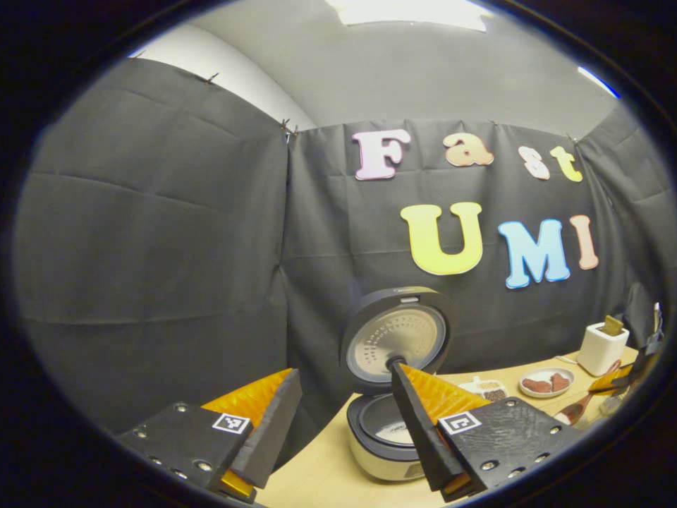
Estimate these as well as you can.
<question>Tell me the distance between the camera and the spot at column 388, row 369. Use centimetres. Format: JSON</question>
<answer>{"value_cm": 40.1}</answer>
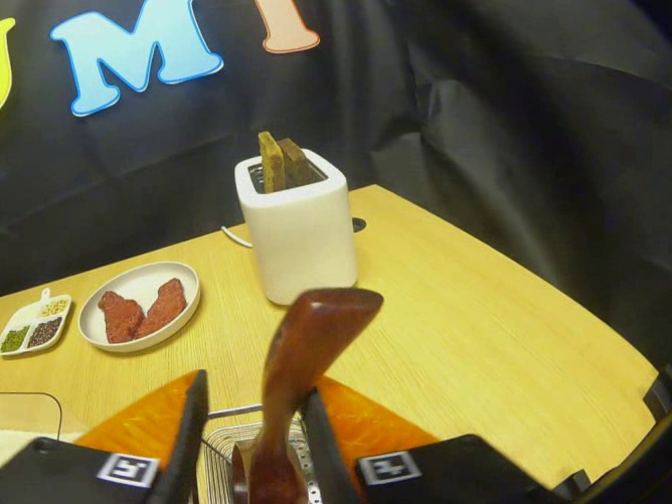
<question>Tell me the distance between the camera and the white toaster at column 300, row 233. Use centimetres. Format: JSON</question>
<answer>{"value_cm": 34.0}</answer>
